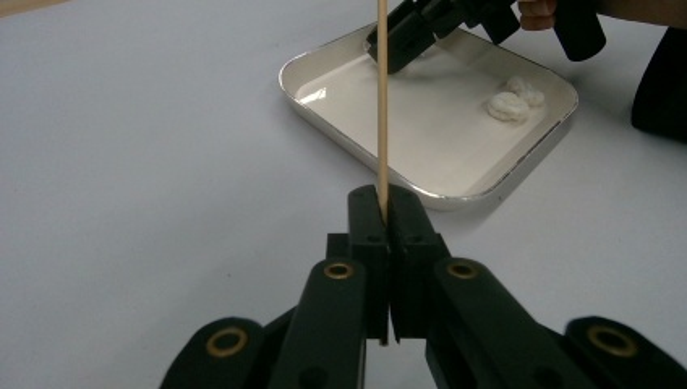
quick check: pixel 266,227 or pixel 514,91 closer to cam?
Pixel 266,227
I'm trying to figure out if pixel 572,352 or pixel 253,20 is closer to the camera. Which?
Pixel 572,352
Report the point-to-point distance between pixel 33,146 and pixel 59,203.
Approximately 5.3 cm
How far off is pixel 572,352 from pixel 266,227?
Approximately 13.8 cm
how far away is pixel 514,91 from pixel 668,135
Approximately 10.1 cm
